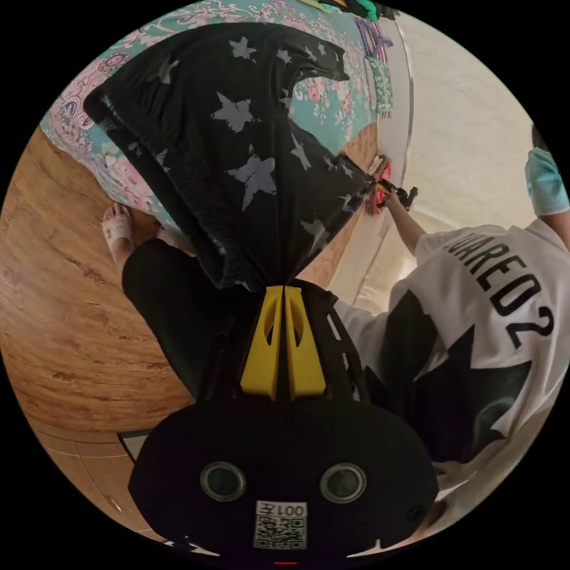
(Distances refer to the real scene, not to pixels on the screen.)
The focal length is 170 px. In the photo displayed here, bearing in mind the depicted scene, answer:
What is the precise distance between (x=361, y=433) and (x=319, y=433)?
1.5 cm

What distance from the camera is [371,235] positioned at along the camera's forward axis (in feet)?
5.427

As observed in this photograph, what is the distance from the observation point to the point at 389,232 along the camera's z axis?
1.649 metres

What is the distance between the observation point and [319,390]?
61mm

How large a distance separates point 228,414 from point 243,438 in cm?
1.0

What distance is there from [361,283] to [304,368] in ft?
5.407

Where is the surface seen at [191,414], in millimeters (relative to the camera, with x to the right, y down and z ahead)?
(-35, 44, 45)

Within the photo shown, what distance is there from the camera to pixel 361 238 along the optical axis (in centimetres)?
165.3

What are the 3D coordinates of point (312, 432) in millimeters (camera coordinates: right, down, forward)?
(8, 45, 42)

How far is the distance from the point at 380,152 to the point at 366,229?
1.019 meters

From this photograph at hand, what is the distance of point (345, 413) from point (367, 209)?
2.112 m

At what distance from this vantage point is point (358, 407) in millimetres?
49

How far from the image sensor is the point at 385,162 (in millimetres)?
1348

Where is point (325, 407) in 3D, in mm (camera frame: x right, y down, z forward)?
(13, 40, 49)

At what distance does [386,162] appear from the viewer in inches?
53.19

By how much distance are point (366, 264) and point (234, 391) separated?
1760mm

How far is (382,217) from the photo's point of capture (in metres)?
1.697

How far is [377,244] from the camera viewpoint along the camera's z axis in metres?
1.626
